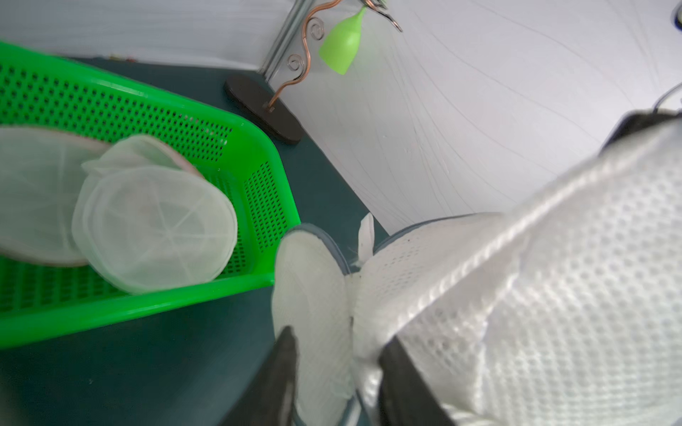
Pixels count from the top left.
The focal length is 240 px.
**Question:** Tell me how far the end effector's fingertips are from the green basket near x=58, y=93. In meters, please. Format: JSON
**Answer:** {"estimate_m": 0.378}

